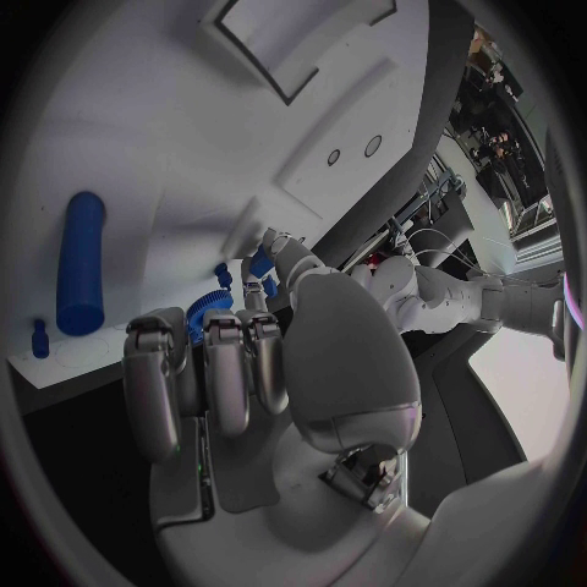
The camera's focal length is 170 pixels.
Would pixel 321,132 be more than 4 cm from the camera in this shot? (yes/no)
Yes.

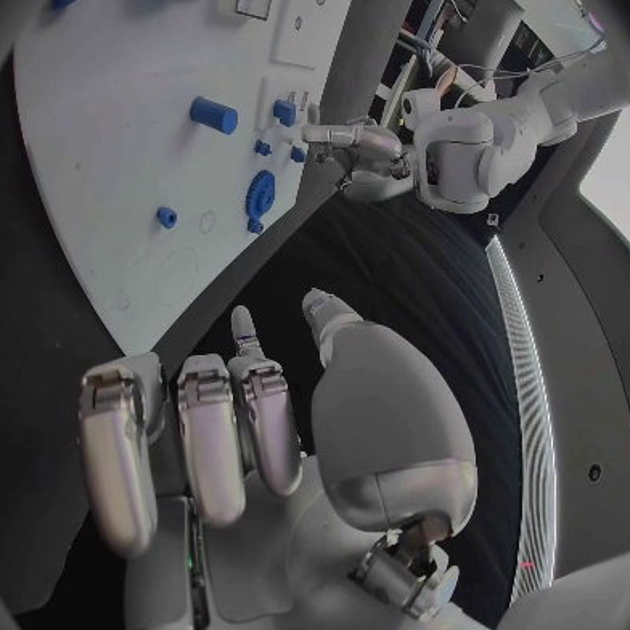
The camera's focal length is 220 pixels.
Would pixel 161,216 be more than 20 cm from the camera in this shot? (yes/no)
No.

